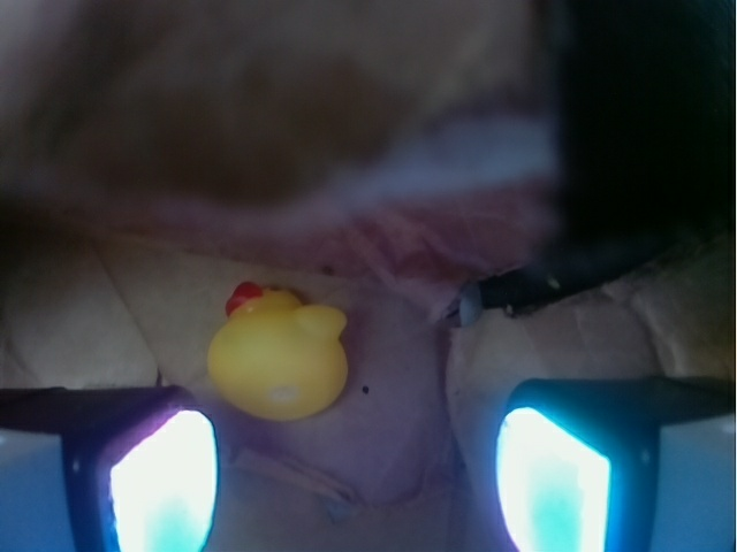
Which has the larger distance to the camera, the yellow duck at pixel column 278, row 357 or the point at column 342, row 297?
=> The point at column 342, row 297
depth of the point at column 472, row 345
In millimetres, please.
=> 96 mm
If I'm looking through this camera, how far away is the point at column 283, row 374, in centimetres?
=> 8.3 cm
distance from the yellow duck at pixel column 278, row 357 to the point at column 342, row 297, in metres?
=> 0.034 m
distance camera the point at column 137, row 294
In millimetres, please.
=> 104 mm
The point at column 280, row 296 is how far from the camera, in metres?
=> 0.092 m
